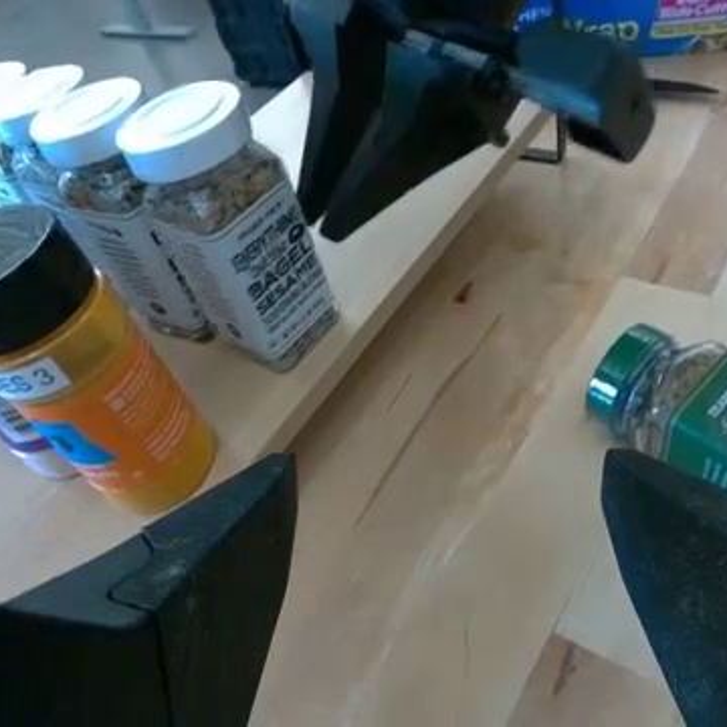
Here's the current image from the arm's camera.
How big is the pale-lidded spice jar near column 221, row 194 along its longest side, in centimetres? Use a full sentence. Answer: The longest side of the pale-lidded spice jar near column 221, row 194 is approximately 11.2 cm.
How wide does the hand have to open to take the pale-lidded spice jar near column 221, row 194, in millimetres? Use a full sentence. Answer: The real width of the pale-lidded spice jar near column 221, row 194 is roughly 51 mm.
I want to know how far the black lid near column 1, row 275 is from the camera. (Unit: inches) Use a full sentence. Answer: From the lens, the black lid near column 1, row 275 is about 6.7 in away.
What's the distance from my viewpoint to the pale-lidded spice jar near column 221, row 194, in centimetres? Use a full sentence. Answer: Seen from the camera, the pale-lidded spice jar near column 221, row 194 lies at a depth of 22.4 cm.
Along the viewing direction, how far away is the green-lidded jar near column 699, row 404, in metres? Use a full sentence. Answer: Looking through the camera, the green-lidded jar near column 699, row 404 is about 0.224 m away.
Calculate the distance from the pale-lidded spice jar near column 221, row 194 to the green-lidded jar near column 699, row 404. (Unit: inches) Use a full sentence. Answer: The vector from the pale-lidded spice jar near column 221, row 194 to the green-lidded jar near column 699, row 404 has a length of 7.1 in.
